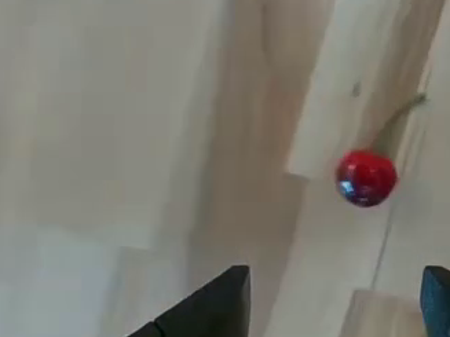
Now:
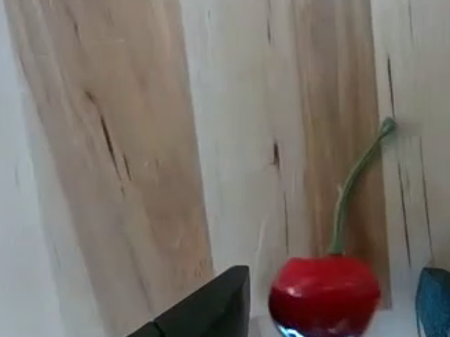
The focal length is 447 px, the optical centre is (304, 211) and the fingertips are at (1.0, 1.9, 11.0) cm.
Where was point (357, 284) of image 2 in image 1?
[383, 168]
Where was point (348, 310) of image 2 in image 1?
[378, 182]
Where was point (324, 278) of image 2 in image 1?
[368, 160]
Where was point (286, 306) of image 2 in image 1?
[345, 172]
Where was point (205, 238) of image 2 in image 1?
[300, 122]
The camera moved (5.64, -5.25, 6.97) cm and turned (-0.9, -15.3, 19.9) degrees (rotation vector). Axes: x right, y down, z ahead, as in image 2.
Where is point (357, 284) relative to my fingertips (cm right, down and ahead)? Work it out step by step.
Same point in image 1: (383, 168)
Lens distortion: small
Corrected for the turn = (383, 168) rotated by (0.9, 15.3, -19.9) degrees = (490, 109)
Parallax in y = 109 − 284 = -175 px
Pixels from centre = 109 − 211 = -102 px
Depth = (focal length × move down − pixels from centre × move ahead) / parallax = (447 × (-5.25) − (-102) × 6.97) / (-175) = (-2346.75 − (-710.94)) / (-175) = -1635.81 / (-175) = 9.3 cm
Right of the camera = (x − centre x) × depth / focal length = (357 − 304) × 9.3 / 447 = 1.1 cm
Down from the camera = (y − centre y) × depth / focal length = (284 − 211) × 9.3 / 447 = 1.5 cm
Offset = (right, down, depth) − fingertips = (1.1, 1.5, 9.3) − (1.0, 1.9, 11.0) = (0.1, -0.4, -1.7) cm
Between the fingers? yes
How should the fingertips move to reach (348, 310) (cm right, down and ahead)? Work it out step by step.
Same point in image 1: (378, 182)
Lens distortion: small
Corrected for the turn = (378, 182) rotated by (0.9, 15.3, -19.9) degrees = (490, 125)
Parallax in y = 125 − 310 = -185 px
Pixels from centre = 125 − 211 = -86 px
Depth = (focal length × move down − pixels from centre × move ahead) / parallax = (447 × (-5.25) − (-86) × 6.97) / (-185) = (-2346.75 − (-599.42)) / (-185) = -1747.33 / (-185) = 9.4 cm
Right of the camera = (x − centre x) × depth / focal length = (348 − 304) × 9.4 / 447 = 0.9 cm
Down from the camera = (y − centre y) × depth / focal length = (310 − 211) × 9.4 / 447 = 2.1 cm
Offset = (right, down, depth) − fingertips = (0.9, 2.1, 9.4) − (1.0, 1.9, 11.0) = (-0.1, 0.2, -1.6) cm
Between the fingers? yes
